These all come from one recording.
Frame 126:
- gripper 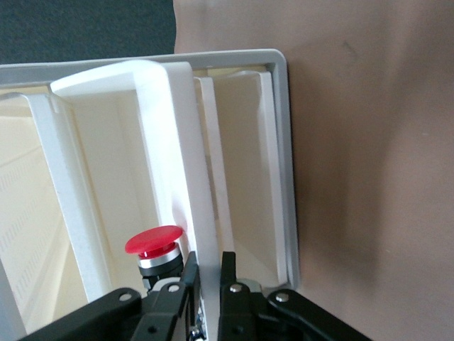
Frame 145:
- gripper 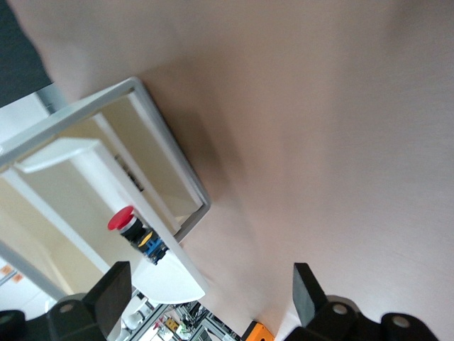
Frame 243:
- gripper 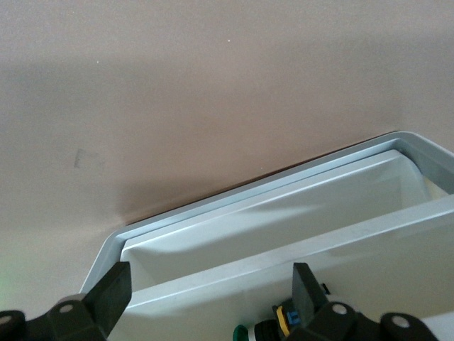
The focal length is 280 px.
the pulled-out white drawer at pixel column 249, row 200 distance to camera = 9.2 inches
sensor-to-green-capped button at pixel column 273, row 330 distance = 7.5 inches
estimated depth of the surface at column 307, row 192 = 8.8 inches
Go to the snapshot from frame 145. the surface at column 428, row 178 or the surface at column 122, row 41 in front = The surface at column 428, row 178
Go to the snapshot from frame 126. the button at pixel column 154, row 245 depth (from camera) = 6.3 inches
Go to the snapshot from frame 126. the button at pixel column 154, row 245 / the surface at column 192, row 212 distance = 1.4 inches
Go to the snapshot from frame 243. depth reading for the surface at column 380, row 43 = 7.5 inches
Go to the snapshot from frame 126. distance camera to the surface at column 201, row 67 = 9.4 inches
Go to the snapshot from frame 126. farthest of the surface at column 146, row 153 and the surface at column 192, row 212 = The surface at column 146, row 153
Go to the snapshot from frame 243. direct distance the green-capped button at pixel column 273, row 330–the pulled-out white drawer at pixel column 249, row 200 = 3.8 inches
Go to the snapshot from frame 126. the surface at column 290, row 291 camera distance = 4.4 inches
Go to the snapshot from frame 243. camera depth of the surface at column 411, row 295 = 7.8 inches
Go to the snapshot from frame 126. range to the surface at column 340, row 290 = 10.8 inches
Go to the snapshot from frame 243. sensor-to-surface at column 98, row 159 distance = 9.2 inches
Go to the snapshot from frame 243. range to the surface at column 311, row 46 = 7.5 inches
